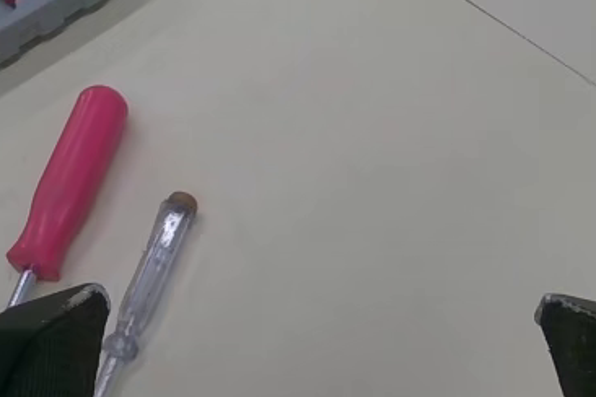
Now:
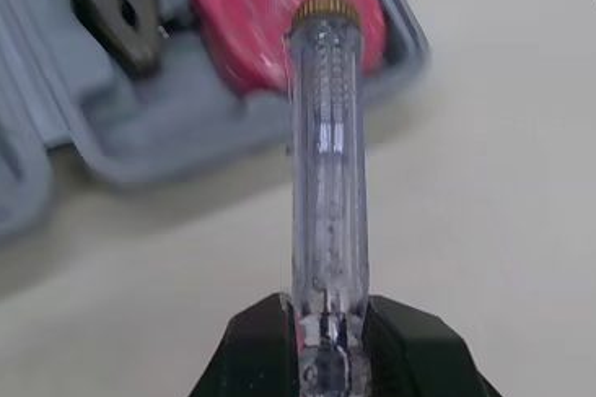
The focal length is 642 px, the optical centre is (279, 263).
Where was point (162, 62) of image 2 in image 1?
out of view
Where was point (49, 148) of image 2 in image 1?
out of view
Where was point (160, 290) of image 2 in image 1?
out of view
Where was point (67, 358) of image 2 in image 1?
out of view
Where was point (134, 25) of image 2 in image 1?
out of view
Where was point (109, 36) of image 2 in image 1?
out of view
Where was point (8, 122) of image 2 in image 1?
out of view
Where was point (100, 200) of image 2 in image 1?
out of view
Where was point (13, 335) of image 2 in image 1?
out of view
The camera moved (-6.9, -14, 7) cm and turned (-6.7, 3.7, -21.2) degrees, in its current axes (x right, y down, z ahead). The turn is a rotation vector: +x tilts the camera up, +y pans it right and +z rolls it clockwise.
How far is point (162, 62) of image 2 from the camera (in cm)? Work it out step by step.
In image 1: out of view, so can't triangulate
Depth by eye ≈ 19.4 cm
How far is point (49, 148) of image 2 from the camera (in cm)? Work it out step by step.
In image 1: out of view, so can't triangulate
Depth by eye ≈ 17.1 cm
